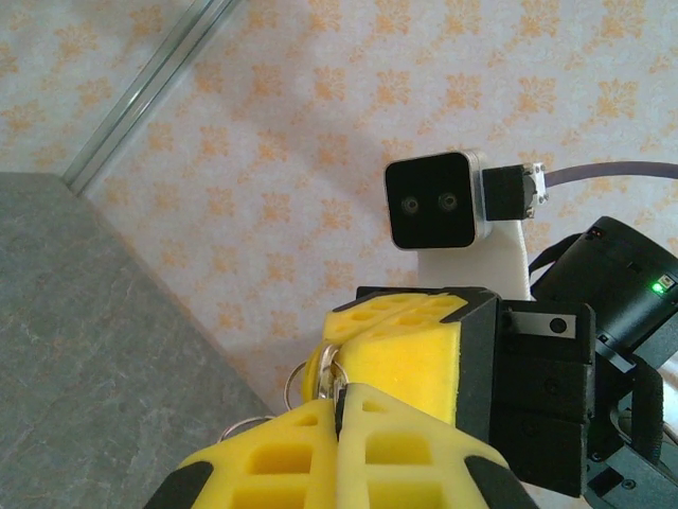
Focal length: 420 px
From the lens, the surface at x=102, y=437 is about 42.5 centimeters away.
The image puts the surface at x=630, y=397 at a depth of 22.8 centimeters.
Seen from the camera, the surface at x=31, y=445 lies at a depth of 37.2 centimeters.
